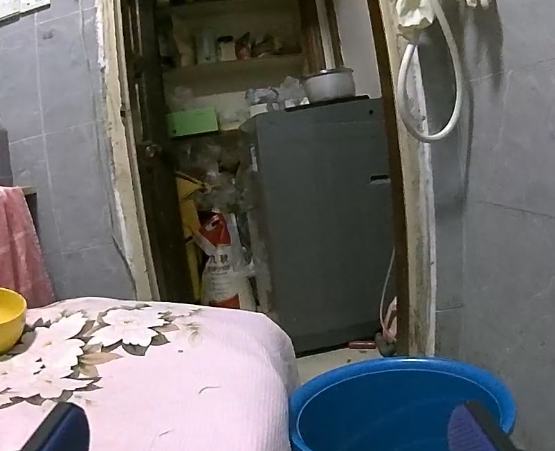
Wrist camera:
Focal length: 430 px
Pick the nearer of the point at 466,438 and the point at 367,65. point at 466,438
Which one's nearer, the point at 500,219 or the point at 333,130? point at 500,219
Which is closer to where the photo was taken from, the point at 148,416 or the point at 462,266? point at 148,416
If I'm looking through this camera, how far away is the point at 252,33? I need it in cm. 216.4
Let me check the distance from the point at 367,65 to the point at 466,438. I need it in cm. 177.5
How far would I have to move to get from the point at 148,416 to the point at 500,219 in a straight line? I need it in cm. 83.7
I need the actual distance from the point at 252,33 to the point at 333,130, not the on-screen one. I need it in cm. 113.4
